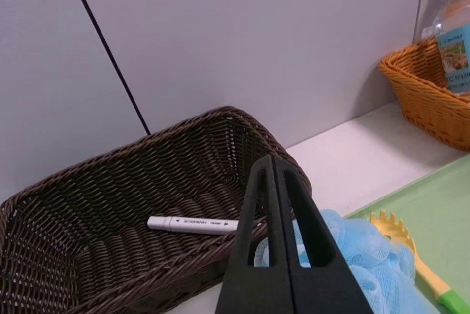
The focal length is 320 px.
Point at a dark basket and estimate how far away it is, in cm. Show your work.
Position in the image: (79, 257)
Opposite edges: (90, 159), (165, 311)
Apparent size = √((165 − 90)² + (311 − 159)²) = 169 px
Real size ≈ 19.1 cm
Distance from the camera = focal length × real size ÷ apparent size = 320 × 19.1 ÷ 169 = 36.2 cm
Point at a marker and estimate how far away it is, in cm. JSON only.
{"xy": [192, 224], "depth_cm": 37.6}
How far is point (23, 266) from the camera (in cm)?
31.2
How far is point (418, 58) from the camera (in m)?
0.450
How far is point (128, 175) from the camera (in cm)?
38.8
